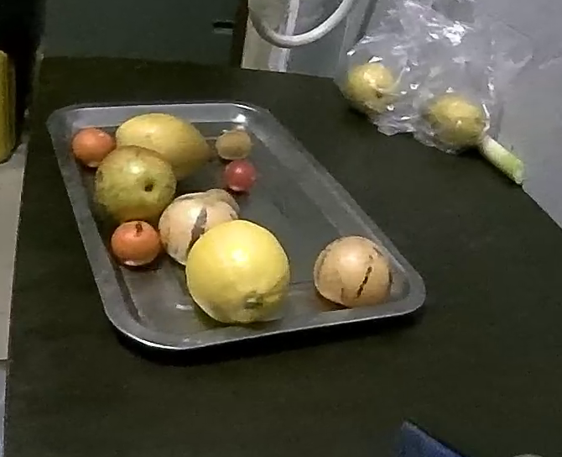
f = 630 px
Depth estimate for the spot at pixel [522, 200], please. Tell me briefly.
Roughly 58.9 cm from the viewpoint.

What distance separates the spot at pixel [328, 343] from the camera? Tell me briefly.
Estimated at 35.7 cm.

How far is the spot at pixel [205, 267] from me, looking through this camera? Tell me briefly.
Estimated at 32.5 cm.

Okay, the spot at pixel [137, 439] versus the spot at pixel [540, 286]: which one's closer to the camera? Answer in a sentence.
It's the spot at pixel [137, 439].

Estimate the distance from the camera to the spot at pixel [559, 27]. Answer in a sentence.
The depth is 55.3 cm.

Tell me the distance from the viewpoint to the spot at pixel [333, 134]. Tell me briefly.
Roughly 61.6 cm from the viewpoint.

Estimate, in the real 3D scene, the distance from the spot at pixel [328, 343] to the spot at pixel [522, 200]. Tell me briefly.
Approximately 33.1 cm.

